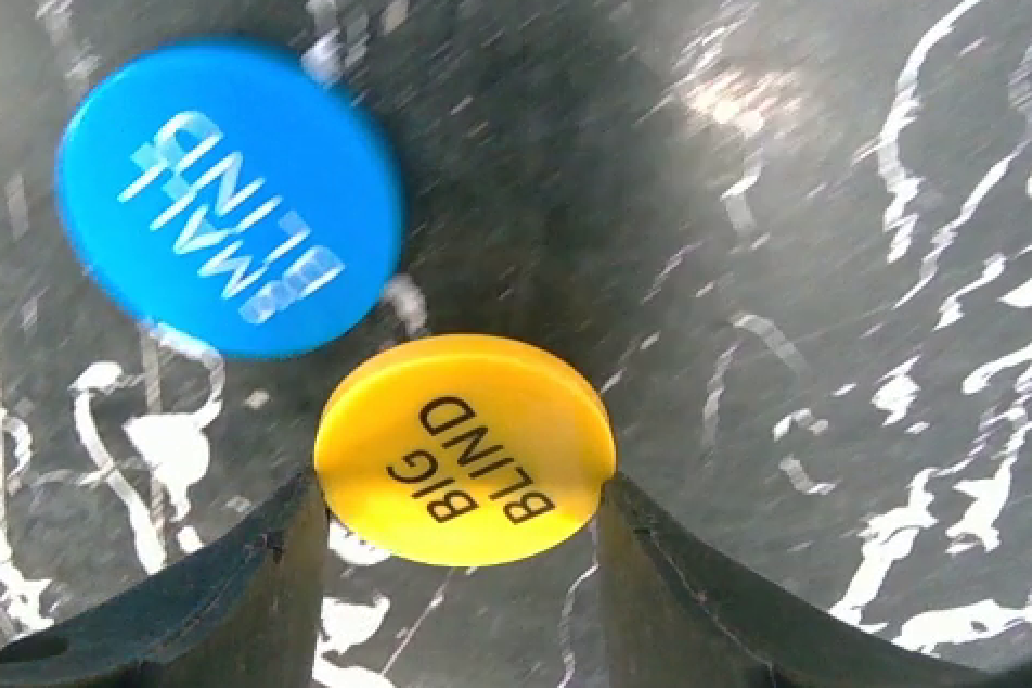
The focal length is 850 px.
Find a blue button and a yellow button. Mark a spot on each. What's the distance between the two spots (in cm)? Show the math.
Blue button: pixel (228, 194), depth ≈ 12.3 cm
Yellow button: pixel (465, 419), depth ≈ 13.5 cm
Offset across the image ≈ 4.8 cm
Depth offset = 13.5 - 12.3 = 1.2 cm
Total distance = √(offset across the image² + depth offset²) = √(4.8² + 1.2²) = 4.9 cm
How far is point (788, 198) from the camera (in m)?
0.126
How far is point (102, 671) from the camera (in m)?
0.063
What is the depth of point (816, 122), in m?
0.119
